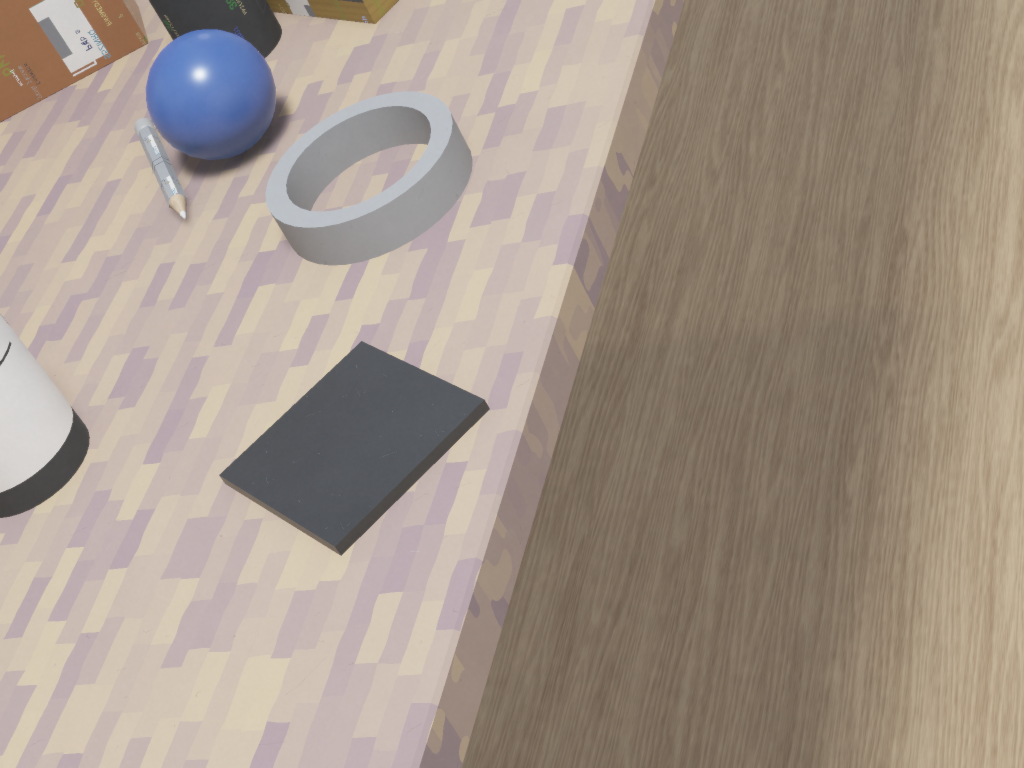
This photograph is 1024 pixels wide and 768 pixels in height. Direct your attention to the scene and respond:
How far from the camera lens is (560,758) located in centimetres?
183.4

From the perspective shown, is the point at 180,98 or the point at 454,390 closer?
the point at 454,390

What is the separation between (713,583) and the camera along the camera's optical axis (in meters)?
1.914

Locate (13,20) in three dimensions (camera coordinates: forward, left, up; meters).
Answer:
(1.134, 0.288, 0.210)

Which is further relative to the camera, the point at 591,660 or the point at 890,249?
the point at 890,249

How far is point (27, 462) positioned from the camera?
86.2 centimetres

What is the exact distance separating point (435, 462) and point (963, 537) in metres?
1.143

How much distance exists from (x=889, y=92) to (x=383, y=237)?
5.169 feet

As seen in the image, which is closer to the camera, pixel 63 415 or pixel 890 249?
pixel 63 415

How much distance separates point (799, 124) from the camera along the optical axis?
239.0cm

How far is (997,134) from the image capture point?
222.8cm

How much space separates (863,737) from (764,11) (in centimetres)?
119.3

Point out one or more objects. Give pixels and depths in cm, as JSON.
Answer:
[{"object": "pencil", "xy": [161, 166], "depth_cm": 103.1}, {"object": "ball", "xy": [210, 94], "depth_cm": 98.1}]

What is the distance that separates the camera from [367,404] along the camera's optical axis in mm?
823

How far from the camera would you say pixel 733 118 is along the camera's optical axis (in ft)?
8.048

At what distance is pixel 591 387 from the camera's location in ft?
7.198

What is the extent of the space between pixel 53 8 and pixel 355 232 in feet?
1.115

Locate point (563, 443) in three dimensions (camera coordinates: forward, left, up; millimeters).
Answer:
(2146, -56, -65)
